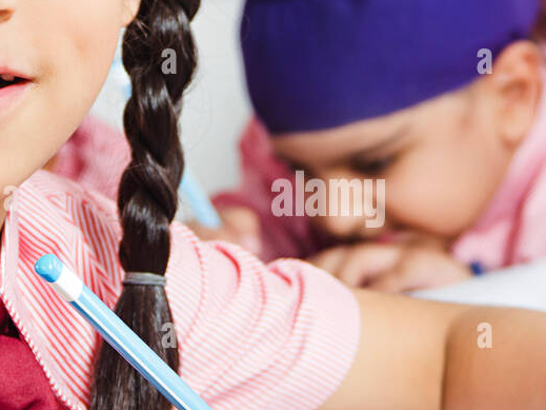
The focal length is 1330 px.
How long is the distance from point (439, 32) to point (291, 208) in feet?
0.81

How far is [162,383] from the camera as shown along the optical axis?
56cm

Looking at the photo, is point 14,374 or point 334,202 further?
point 334,202

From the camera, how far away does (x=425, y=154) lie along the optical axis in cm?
123

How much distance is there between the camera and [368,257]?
3.88 ft

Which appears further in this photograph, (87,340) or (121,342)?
(87,340)

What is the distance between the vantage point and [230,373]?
0.73 m

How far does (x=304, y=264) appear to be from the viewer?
0.81 metres

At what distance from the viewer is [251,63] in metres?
1.20

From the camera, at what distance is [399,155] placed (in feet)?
4.00

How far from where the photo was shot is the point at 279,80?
118cm

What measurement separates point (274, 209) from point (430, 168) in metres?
0.18

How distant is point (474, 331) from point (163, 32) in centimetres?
25

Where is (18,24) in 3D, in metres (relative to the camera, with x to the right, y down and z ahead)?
(-0.10, -0.07, 0.56)

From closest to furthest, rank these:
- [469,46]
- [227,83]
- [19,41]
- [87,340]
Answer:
[19,41] < [87,340] < [469,46] < [227,83]

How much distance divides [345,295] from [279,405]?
0.08 m

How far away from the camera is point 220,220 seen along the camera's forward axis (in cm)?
121

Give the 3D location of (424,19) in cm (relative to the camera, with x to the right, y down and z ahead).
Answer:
(13, -16, 118)

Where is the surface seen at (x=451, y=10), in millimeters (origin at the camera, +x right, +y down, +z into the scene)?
(162, -176, 1199)

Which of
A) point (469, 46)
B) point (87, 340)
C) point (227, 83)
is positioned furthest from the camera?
point (227, 83)

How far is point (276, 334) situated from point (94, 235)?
12cm

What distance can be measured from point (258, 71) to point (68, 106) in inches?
24.3

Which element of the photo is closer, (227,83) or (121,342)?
(121,342)
